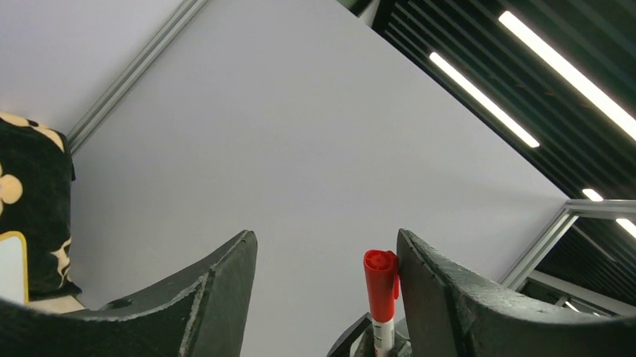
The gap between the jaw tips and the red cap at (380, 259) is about 26 millimeters.
